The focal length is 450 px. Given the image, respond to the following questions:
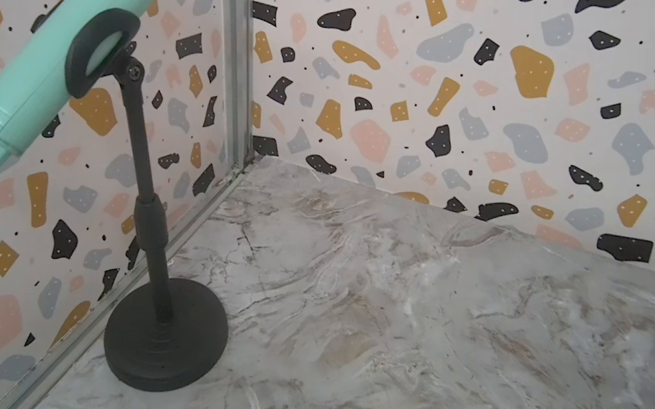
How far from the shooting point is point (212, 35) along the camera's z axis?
21.85 inches

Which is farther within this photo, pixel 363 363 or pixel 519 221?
pixel 519 221

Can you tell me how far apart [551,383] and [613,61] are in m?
0.31

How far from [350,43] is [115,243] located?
14.43 inches

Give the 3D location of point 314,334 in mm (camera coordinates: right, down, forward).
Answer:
(-15, 118, 441)

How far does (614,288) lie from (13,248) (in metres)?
0.62

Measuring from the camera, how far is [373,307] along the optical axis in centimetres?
47.5

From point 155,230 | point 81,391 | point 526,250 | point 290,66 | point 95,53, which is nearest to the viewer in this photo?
point 95,53

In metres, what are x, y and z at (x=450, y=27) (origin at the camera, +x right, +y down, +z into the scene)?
(0.136, -0.190, 0.521)

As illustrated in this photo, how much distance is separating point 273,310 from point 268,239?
0.10 m

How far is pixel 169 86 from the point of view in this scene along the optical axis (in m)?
0.50

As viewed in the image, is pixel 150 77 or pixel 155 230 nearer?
pixel 155 230

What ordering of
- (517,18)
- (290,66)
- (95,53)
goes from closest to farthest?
(95,53) < (517,18) < (290,66)

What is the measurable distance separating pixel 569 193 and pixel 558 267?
0.09 meters

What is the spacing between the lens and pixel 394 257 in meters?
0.53

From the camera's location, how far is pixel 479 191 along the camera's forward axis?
0.61 metres

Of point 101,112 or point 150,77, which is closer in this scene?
point 101,112

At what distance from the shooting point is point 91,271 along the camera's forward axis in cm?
47.2

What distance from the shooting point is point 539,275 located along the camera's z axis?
54.0 cm

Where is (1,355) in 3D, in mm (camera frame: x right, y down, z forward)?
(-303, 131, 387)

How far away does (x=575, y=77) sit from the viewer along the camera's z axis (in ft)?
1.68

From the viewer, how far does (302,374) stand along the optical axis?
0.41 metres

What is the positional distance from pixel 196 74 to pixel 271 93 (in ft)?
0.40
